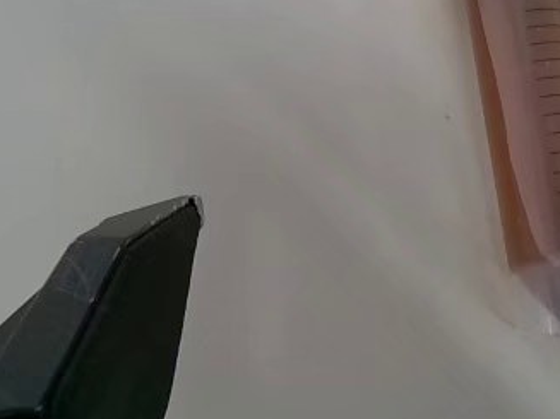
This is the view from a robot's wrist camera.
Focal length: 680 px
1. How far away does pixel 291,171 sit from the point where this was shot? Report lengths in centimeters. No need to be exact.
19 centimeters
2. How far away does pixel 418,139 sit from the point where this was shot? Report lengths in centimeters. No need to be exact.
19 centimeters
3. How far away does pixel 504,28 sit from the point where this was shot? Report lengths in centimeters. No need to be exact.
17 centimeters
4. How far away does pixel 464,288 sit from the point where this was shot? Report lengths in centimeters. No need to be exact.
17 centimeters
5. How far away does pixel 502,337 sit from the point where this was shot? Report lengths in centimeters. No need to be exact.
17 centimeters
